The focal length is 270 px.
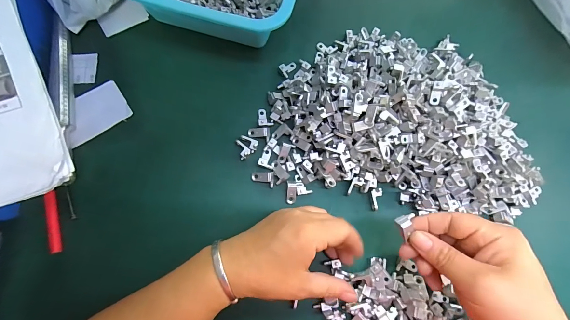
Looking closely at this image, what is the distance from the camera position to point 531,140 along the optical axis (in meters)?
0.37

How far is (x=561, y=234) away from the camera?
333mm

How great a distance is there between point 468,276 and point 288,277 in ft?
0.43

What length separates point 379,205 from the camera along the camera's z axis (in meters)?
0.30

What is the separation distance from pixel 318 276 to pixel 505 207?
23.0 cm

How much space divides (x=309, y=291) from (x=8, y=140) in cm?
25.5

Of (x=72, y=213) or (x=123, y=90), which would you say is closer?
(x=72, y=213)

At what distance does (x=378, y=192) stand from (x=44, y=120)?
30.2 cm

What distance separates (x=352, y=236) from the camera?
238 millimetres

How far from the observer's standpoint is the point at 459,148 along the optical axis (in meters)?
0.28

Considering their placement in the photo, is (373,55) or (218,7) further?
(373,55)

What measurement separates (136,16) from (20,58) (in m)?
0.16

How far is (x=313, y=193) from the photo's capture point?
299mm

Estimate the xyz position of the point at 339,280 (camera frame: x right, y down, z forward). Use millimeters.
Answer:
(48, 104, 234)

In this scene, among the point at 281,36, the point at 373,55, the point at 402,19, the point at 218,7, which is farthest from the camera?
the point at 402,19

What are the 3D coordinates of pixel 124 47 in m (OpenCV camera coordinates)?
(-0.191, -0.133, 0.321)

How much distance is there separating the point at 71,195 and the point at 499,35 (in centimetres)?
56.5

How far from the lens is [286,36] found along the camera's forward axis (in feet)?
1.12

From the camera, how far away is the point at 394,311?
0.870ft

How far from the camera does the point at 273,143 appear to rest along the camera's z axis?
29.8 centimetres

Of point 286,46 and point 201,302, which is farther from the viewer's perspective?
point 286,46

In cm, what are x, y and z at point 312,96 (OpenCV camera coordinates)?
(3.1, -7.1, 30.4)

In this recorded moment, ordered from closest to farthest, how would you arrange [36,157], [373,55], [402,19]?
[36,157] < [373,55] < [402,19]
